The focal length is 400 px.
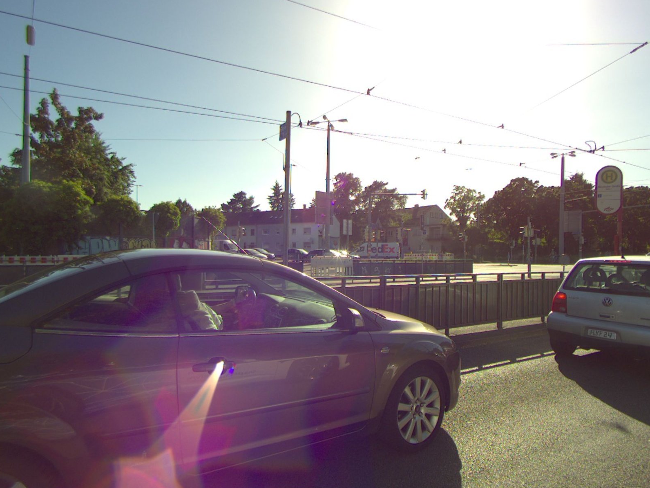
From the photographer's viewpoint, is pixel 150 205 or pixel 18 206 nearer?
pixel 18 206

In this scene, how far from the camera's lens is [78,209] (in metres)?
20.3

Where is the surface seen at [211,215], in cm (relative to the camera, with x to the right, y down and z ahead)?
(-862, -207, 2989)

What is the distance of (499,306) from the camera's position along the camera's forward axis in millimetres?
7680

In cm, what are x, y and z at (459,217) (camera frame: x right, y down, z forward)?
(2432, -468, 7506)

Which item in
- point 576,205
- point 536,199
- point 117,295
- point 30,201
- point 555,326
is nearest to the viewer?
point 117,295

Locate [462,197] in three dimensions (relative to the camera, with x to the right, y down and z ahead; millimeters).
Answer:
(24734, -8030, 74674)

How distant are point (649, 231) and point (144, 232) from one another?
95945 millimetres

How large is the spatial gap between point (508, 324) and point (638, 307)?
2526 millimetres

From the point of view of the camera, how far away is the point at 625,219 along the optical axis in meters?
74.1

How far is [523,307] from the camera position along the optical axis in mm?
8135

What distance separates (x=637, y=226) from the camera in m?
73.1

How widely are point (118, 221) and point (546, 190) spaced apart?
6370cm

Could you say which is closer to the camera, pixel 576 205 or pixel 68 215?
pixel 68 215

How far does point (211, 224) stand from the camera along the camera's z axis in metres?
29.6

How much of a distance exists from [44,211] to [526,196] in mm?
67529

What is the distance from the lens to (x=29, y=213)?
18390mm

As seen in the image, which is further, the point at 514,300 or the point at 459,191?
the point at 459,191

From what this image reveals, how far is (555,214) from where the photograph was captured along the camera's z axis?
62642 millimetres

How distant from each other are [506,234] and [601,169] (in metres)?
66.0

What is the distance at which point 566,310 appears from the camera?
19.1 ft

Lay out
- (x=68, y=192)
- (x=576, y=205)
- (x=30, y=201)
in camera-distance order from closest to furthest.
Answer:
1. (x=30, y=201)
2. (x=68, y=192)
3. (x=576, y=205)

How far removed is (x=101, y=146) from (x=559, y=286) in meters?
48.8
